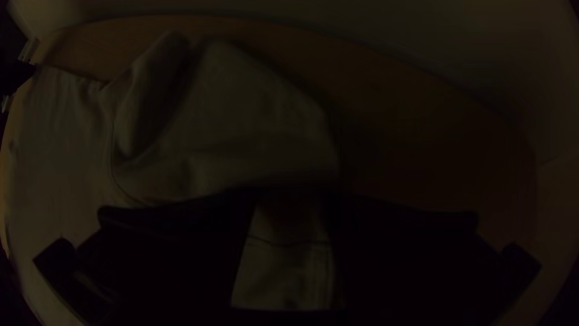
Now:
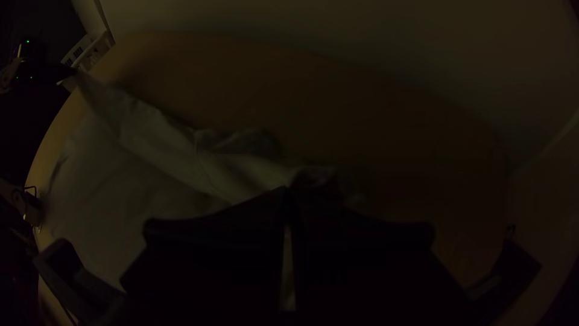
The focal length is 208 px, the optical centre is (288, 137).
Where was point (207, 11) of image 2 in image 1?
out of view
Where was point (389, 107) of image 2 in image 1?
[394, 141]
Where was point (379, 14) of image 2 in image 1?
out of view
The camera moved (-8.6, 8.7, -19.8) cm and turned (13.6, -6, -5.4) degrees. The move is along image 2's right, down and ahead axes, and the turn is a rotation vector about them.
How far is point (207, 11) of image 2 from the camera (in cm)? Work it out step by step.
Same point in image 1: out of view, so can't triangulate
Depth by eye ≈ 40.6 cm
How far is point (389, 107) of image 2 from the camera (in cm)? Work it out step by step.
Same point in image 1: (394, 141)
Lens distortion: too large to triangulate
Depth by eye ≈ 31.1 cm
